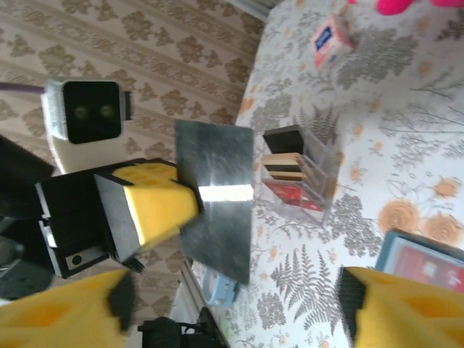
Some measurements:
If the gripper moved sideways into the white-and-red packet at [329, 40], which side of the gripper, left or right, would trail behind the contact, as the camera sees it? Answer: left
After trading the spots of the white-and-red packet at [329, 40] and the thin dark grey card at [214, 195], which way would the white-and-red packet at [329, 40] have moved in the picture, left or right? Answer: left
Sorting objects by depth in ascending order, with depth measured from the camera, which comes first, the thin dark grey card at [214, 195] or the white-and-red packet at [329, 40]? Answer: the thin dark grey card
In a depth visualization where nearer surfaces are drawn brighter, which would appear brighter, the thin dark grey card at [214, 195] or the white-and-red packet at [329, 40]? Answer: the thin dark grey card
